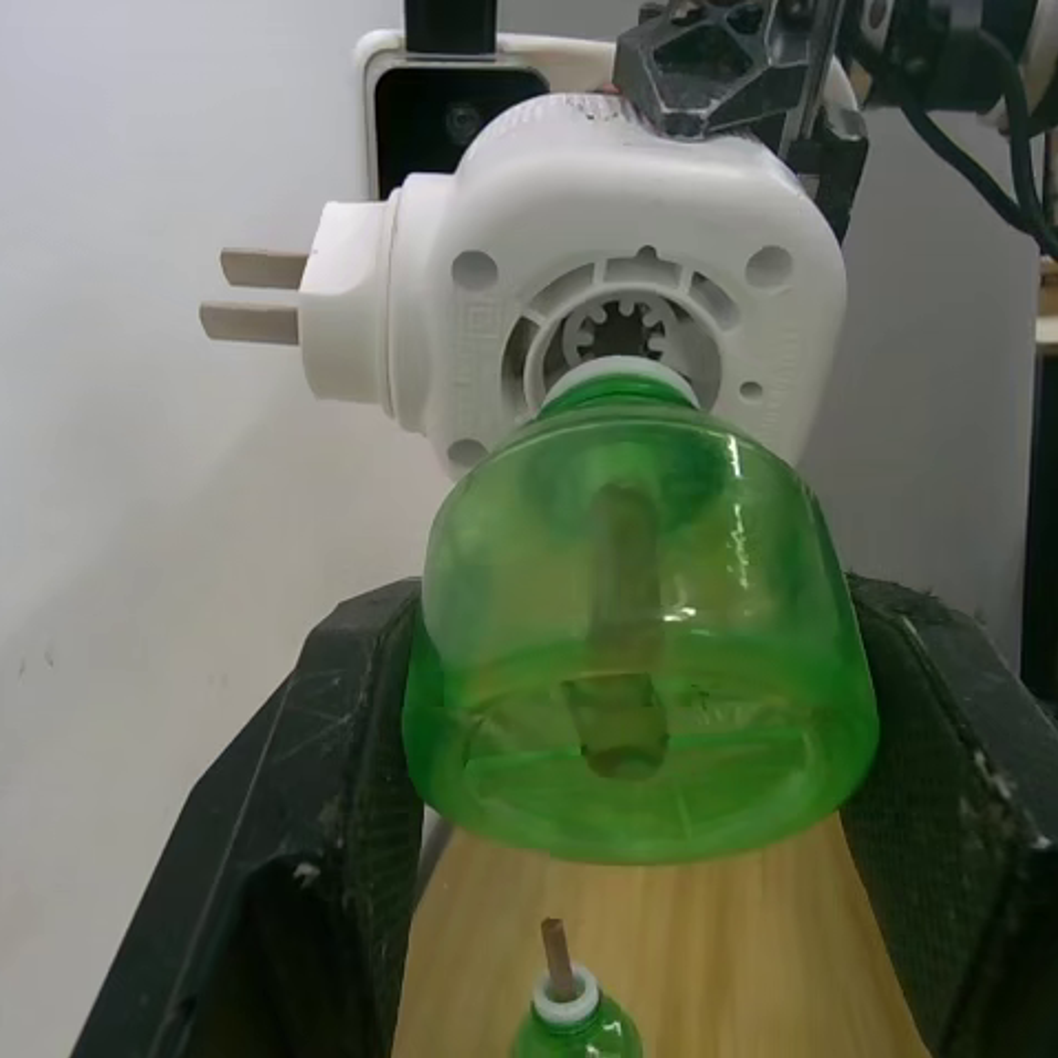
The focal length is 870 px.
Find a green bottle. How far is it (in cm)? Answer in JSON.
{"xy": [641, 690], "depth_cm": 7.0}
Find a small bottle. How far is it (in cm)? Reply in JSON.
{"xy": [577, 1021], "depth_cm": 25.8}
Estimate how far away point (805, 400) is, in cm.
11.7
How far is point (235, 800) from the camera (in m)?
0.06
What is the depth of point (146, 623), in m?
0.26
